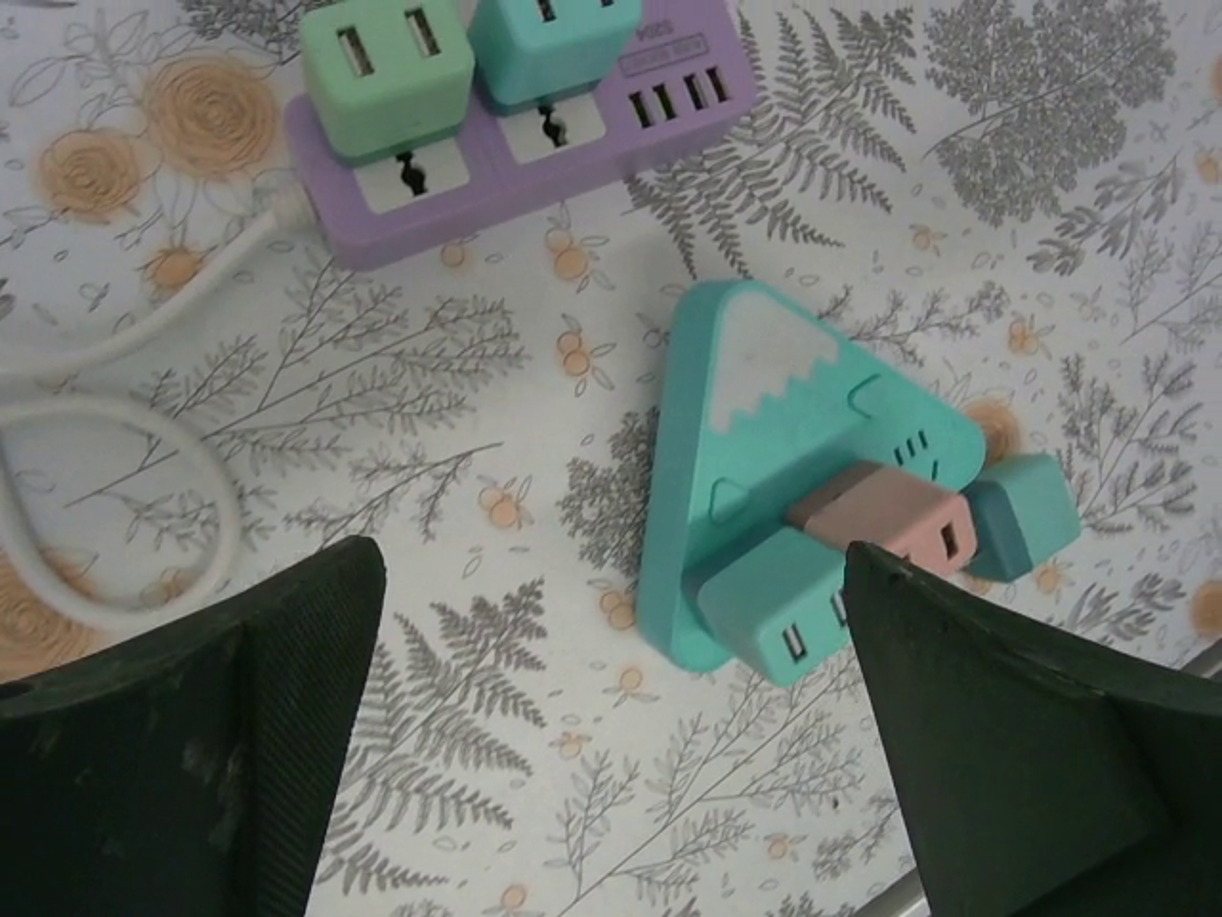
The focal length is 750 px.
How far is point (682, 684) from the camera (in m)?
0.29
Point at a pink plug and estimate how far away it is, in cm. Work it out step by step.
Position in the image: (888, 516)
Endpoints: (810, 494), (976, 537)
Span in pixels = sqrt((976 - 810)^2 + (537 - 494)^2) = 171 px
Real span: about 5.3 cm
Depth = focal length * real span / span in pixels = 750 * 5.3 / 171 = 23.2 cm
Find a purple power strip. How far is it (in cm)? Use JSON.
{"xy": [497, 163], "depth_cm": 24.2}
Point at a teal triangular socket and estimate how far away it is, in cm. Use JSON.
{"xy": [764, 383], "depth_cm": 25.1}
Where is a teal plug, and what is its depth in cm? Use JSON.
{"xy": [783, 612], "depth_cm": 21.2}
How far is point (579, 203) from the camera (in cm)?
28.1
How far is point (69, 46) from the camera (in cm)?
23.5
